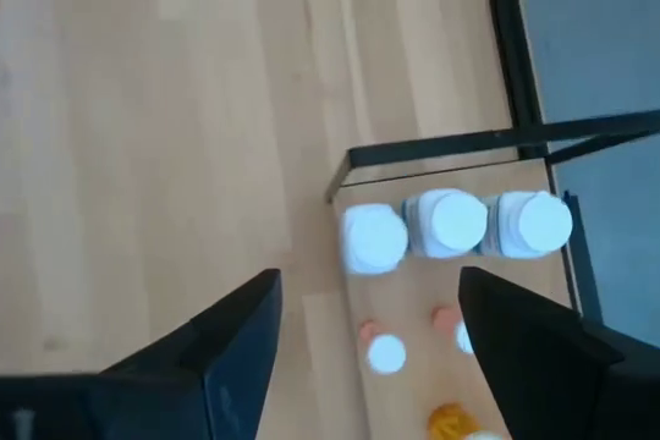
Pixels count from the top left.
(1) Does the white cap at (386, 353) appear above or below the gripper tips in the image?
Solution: below
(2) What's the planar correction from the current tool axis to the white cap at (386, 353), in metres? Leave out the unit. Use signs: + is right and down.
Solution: [0.026, 0.130]
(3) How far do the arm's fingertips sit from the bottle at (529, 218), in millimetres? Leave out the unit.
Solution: 201
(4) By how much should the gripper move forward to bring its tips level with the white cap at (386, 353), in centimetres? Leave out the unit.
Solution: 12.9
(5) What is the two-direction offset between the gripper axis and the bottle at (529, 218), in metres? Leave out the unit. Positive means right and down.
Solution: [0.122, 0.039]
